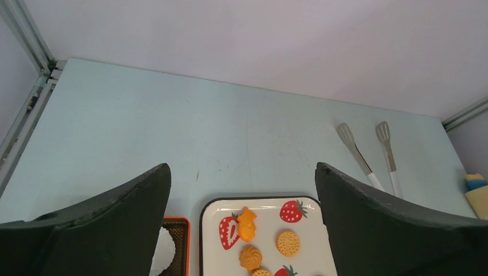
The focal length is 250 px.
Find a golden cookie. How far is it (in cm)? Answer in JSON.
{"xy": [287, 240], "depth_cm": 48.0}
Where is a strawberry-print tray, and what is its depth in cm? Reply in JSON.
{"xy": [292, 214], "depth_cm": 51.9}
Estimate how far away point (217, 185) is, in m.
0.51
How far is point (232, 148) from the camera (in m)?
0.56
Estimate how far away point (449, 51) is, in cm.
57.8
